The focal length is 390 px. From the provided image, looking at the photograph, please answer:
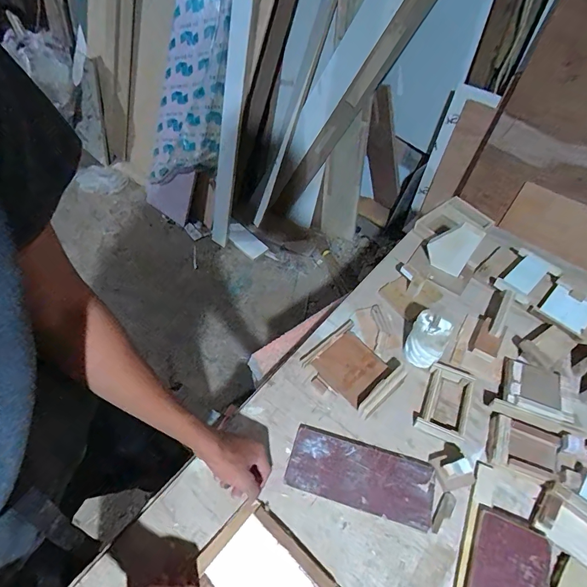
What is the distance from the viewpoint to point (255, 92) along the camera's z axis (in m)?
1.973

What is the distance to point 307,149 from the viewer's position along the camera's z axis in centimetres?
194.7

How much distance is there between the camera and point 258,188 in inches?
85.29

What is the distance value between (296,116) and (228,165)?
1.456 feet

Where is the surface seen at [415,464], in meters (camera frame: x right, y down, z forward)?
(0.192, 0.269, 0.608)

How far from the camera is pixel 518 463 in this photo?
607mm

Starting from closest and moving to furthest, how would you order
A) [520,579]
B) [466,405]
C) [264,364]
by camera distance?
[520,579] → [466,405] → [264,364]

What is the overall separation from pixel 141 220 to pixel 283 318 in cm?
103.5

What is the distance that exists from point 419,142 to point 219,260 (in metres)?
1.061

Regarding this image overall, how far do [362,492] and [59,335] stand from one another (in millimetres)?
472

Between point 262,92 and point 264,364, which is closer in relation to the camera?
point 264,364

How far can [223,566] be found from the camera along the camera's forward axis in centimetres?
54.7

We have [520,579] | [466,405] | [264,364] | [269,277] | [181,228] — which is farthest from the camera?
[181,228]

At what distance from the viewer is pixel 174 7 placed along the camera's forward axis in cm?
180.4

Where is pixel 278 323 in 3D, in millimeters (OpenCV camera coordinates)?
(-64, 126, 1633)

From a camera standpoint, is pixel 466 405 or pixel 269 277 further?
pixel 269 277

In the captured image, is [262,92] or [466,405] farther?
[262,92]

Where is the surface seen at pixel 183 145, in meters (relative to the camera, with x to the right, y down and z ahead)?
(-0.534, -0.717, 1.871)

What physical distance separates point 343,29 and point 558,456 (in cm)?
169.0

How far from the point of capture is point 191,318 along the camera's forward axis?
5.586 feet

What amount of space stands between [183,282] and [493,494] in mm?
1582

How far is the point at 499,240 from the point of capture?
880 mm

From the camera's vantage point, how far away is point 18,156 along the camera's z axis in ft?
0.999
